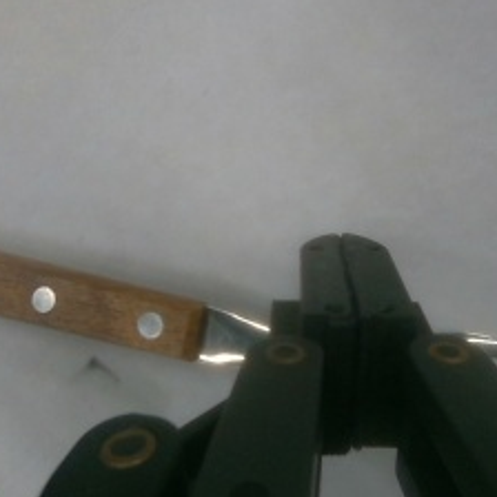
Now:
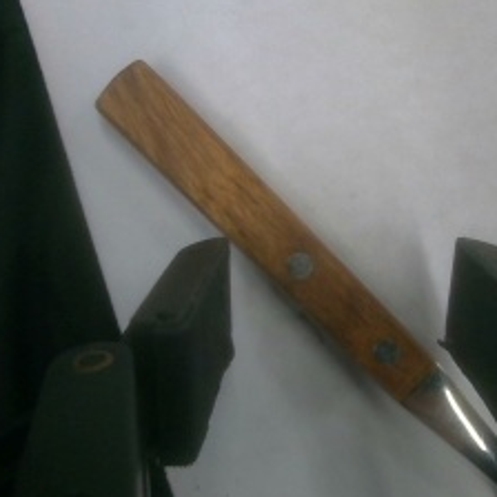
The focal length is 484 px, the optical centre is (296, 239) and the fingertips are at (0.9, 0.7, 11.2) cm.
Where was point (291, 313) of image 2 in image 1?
[85, 365]
